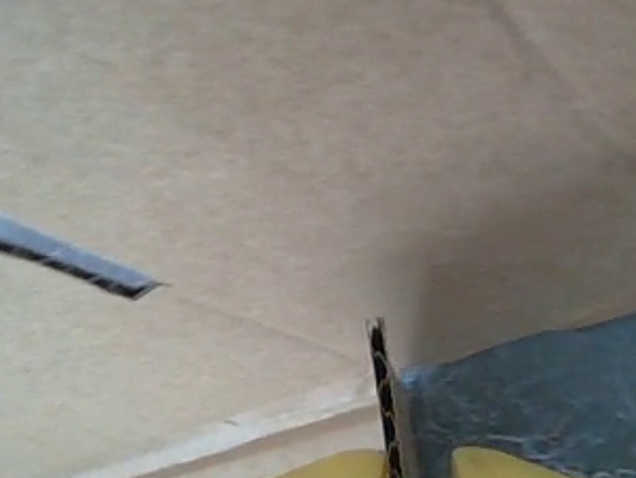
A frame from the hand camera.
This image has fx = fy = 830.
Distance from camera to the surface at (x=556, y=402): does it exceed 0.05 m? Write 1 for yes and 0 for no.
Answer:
1
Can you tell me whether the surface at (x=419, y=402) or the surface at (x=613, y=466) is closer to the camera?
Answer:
Looks like the surface at (x=613, y=466).
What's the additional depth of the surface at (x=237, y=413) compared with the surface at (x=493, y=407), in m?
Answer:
My estimate is 0.020 m.
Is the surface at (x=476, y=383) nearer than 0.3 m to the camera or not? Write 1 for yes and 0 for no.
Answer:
1
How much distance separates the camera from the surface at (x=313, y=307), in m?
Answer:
Roughly 0.112 m from the viewpoint.
